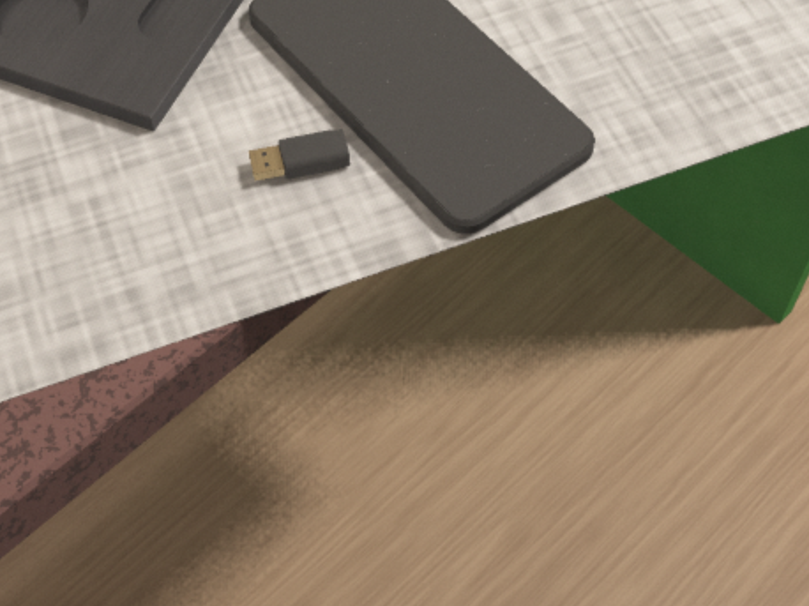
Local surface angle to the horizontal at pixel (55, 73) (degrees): 1 deg
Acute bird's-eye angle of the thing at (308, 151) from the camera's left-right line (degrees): 14 deg
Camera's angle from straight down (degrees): 32 deg
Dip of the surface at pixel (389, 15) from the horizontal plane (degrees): 0 deg
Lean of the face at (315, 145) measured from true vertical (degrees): 90 deg
